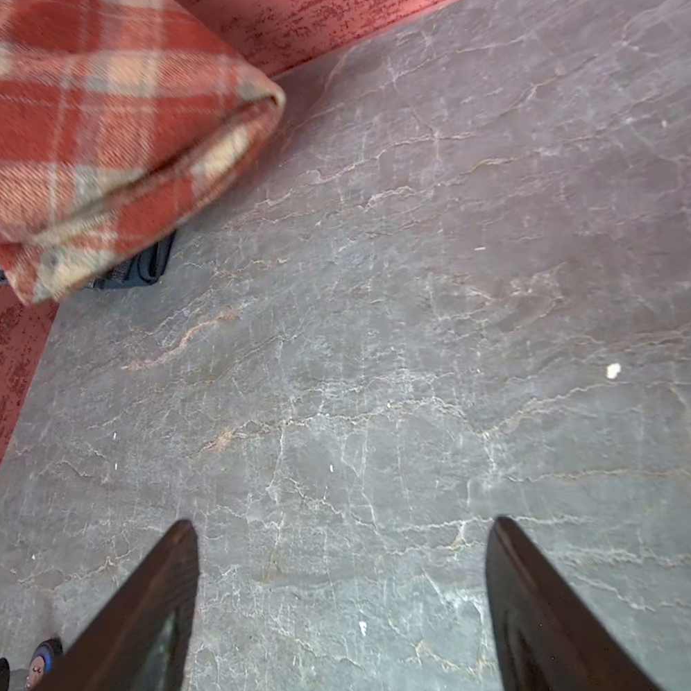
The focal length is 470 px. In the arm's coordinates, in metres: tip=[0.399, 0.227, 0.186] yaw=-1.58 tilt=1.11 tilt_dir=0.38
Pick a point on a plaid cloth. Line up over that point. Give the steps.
Plaid cloth: pixel (90, 116)
Spot straight below the gripper: (556, 554)
Offset right in the picture ~ -0.174 m
Offset up in the picture ~ 0.219 m
Picture right, in the arm's axes = (cos(yaw), sin(yaw)) = (cos(-1.58), sin(-1.58)) = (-0.009, -1.000)
Picture up, in the arm's axes = (-sin(yaw), cos(yaw)) = (1.000, -0.009)
Move = offset right * picture right + offset up * picture up = -0.174 * (-0.009, -1.000) + 0.219 * (1.000, -0.009) = (0.221, 0.172) m
New position = tip + move = (0.399, 0.227) + (0.221, 0.172) = (0.620, 0.399) m
Distance to move = sqrt(0.221**2 + 0.172**2) = 0.280 m
Lined up before the move (within 0.02 m)? 0.280 >= 0.02, so no
